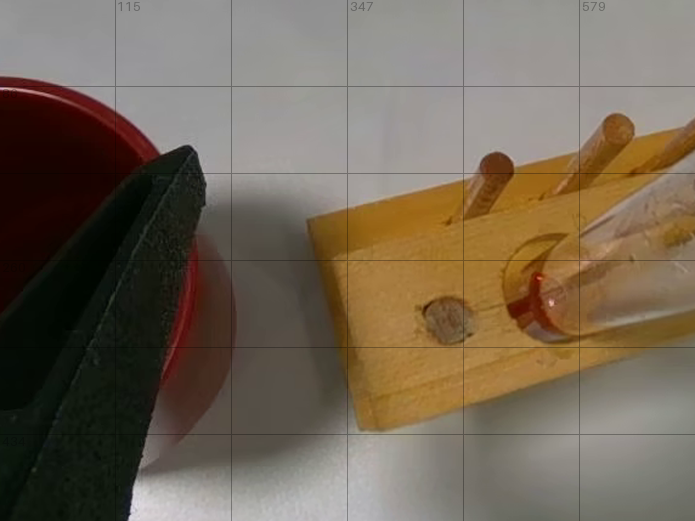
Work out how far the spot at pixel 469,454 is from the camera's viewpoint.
23.0 centimetres.

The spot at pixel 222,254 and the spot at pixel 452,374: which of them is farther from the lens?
The spot at pixel 222,254.

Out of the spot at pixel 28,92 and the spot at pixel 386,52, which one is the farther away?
The spot at pixel 386,52.

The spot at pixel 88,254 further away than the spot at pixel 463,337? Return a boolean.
False

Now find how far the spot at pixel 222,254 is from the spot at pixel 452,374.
11.5 centimetres.

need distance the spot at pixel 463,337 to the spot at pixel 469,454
9.2 centimetres.

